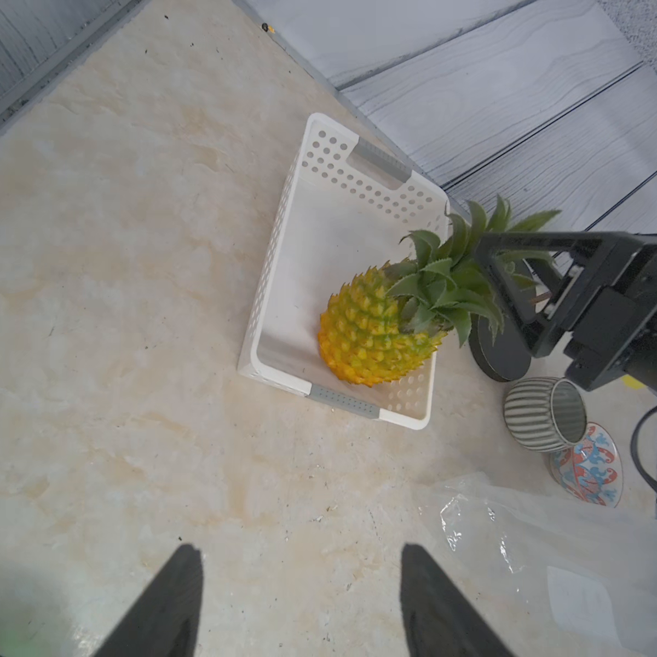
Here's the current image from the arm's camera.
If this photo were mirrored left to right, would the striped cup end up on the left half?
yes
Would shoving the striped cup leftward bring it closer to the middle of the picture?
yes
